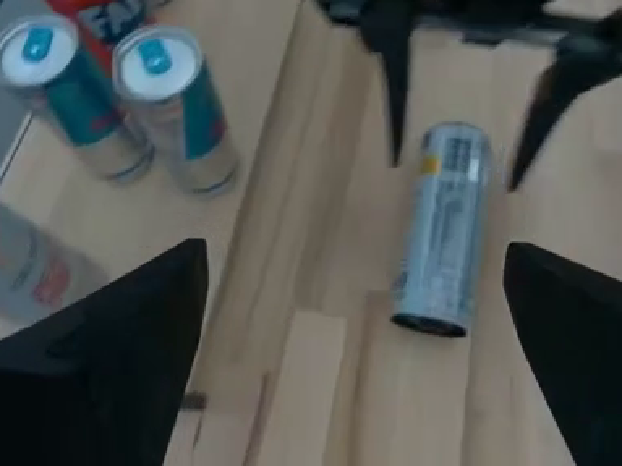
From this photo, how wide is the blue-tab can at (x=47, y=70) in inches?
Around 1.7 inches.
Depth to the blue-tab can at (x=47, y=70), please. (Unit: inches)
Around 11.5 inches.
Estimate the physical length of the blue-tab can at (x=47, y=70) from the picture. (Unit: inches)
Around 5.3 inches.
